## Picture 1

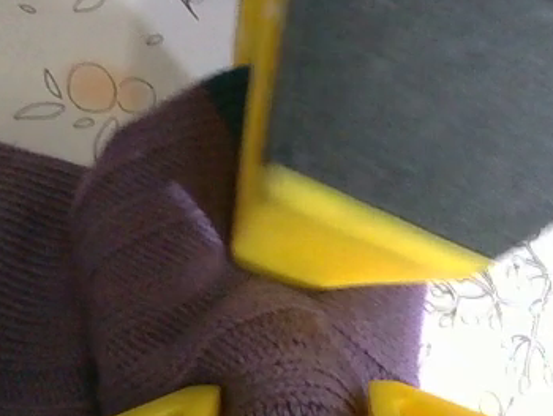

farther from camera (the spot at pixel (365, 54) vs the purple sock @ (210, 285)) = the purple sock @ (210, 285)
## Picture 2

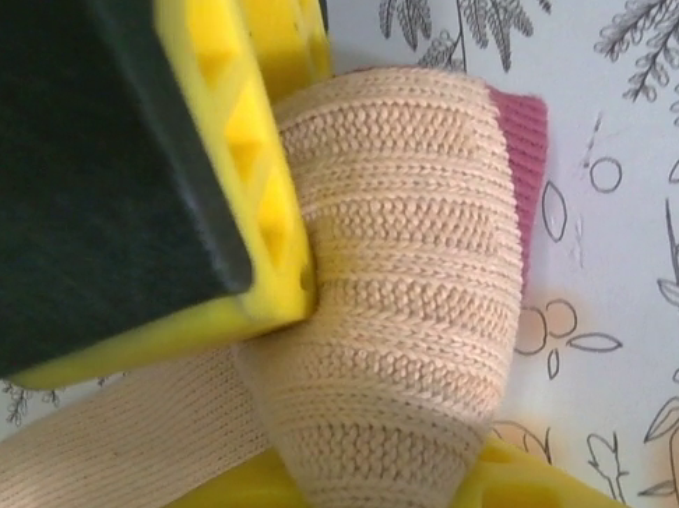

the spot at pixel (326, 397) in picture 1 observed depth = 83 millimeters
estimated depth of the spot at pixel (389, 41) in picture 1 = 60 millimeters
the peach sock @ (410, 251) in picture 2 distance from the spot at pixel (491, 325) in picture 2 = 16 millimeters
